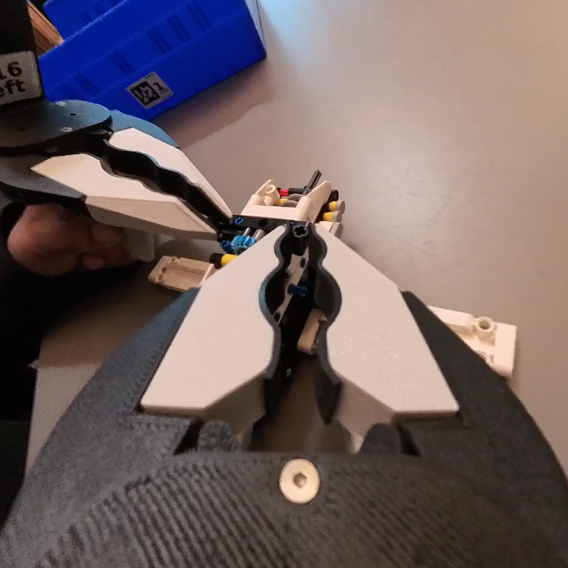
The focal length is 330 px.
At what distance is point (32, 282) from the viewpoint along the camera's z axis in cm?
26.6

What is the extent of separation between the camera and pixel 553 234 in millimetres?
154

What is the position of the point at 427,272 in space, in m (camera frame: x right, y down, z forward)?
(0.080, -0.007, 0.174)

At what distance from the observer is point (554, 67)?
7.29 inches

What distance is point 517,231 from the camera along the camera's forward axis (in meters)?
0.16

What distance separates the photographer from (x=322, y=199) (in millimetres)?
175

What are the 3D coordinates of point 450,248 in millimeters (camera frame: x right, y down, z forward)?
(93, -21, 174)

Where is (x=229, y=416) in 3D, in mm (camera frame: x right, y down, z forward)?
(-11, 26, 70)

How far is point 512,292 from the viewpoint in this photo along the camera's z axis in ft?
0.50

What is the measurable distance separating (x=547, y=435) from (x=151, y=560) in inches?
5.91

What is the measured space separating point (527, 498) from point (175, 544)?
53 mm

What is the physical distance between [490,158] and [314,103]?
0.508 ft

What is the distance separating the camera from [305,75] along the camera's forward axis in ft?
0.96

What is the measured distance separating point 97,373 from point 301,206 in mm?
118

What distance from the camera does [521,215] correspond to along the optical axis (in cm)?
16.3

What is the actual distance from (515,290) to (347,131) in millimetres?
163

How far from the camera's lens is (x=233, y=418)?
0.07 metres

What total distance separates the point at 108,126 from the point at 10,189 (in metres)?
0.07
